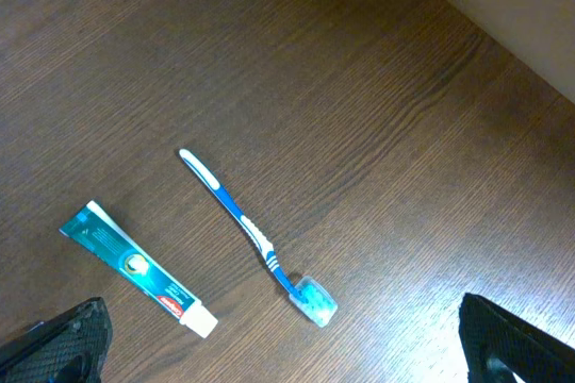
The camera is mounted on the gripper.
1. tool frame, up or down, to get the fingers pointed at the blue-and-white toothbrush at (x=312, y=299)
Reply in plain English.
To aim directly at the blue-and-white toothbrush at (x=312, y=299), the end effector must shift, in its own frame, down.
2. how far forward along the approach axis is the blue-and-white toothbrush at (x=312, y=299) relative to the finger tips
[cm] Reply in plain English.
Moving straight along its axis, the tool tip reaches the level of the blue-and-white toothbrush at (x=312, y=299) after 14.1cm.
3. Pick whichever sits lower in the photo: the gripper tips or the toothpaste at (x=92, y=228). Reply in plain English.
In the photo, the gripper tips appear lower than the toothpaste at (x=92, y=228).
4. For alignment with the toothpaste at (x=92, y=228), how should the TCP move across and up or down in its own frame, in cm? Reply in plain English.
To line the gripper up with the toothpaste at (x=92, y=228) in its own frame, it should move 14.9cm left and 7.3cm down.
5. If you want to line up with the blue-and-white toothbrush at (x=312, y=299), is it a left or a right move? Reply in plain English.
The side of the gripper that the blue-and-white toothbrush at (x=312, y=299) is on is the right.
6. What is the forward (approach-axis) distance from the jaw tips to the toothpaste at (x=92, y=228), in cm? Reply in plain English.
In the pointing direction, the distance still to close between the jaws and the toothpaste at (x=92, y=228) is 16.8cm.
